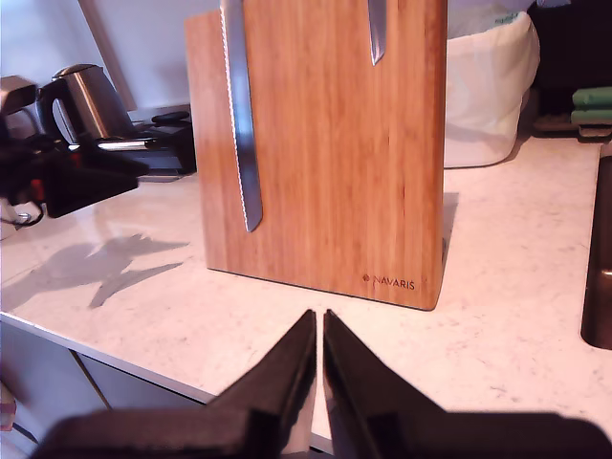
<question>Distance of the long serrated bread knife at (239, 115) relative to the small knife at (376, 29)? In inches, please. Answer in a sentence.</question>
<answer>Measured point to point, the small knife at (376, 29) and the long serrated bread knife at (239, 115) are 6.4 inches apart.</answer>
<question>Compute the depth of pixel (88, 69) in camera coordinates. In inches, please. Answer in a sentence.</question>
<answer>Pixel (88, 69) sits 40.5 inches from the camera.</answer>
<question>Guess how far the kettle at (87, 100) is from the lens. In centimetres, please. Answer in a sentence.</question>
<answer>The kettle at (87, 100) is at a depth of 102.3 centimetres.</answer>
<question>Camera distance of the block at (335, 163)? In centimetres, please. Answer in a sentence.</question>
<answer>From where the picture was taken, the block at (335, 163) is about 38.6 centimetres away.</answer>
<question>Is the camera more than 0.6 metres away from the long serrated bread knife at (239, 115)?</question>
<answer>nope</answer>
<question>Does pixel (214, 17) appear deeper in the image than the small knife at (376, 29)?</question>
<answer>yep</answer>
